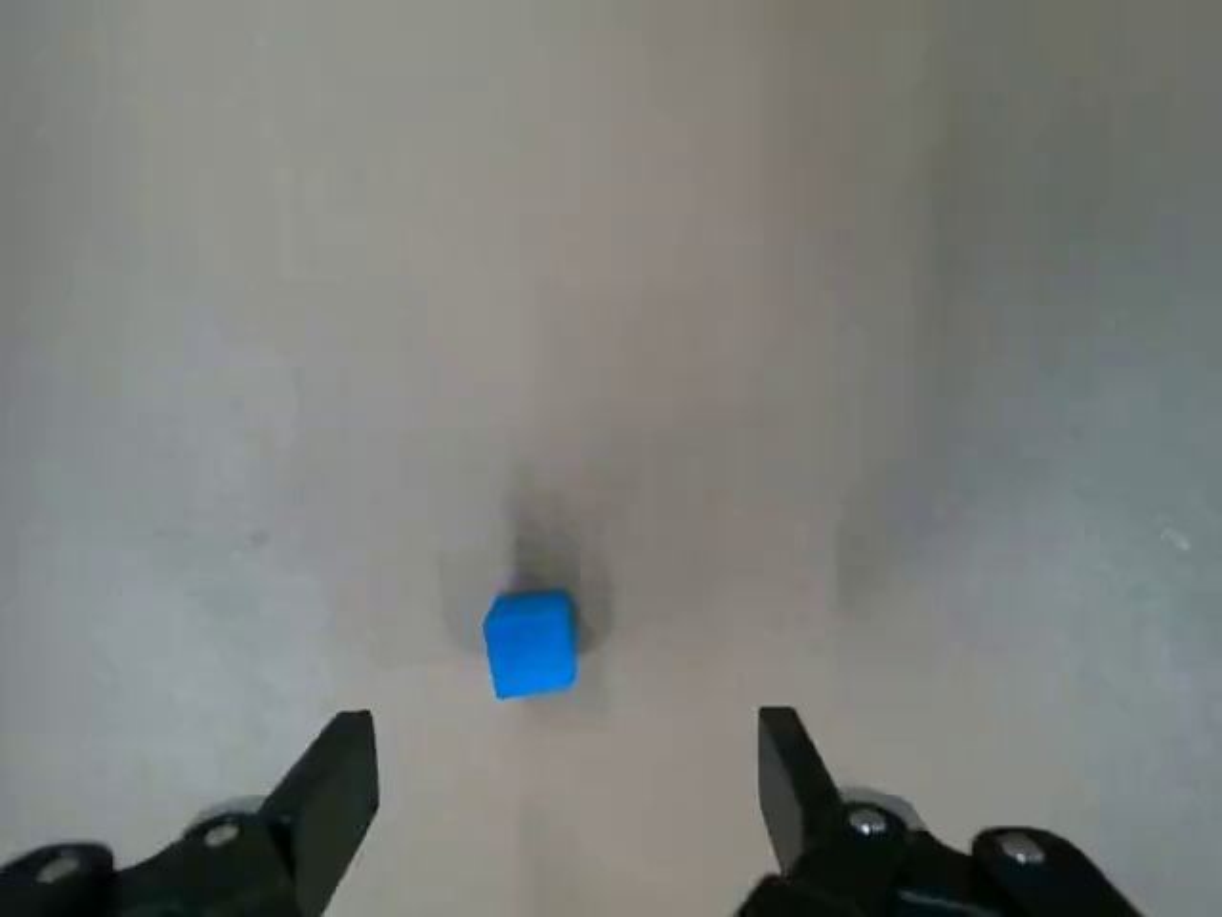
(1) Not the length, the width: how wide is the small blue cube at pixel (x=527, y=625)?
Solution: around 2.1cm
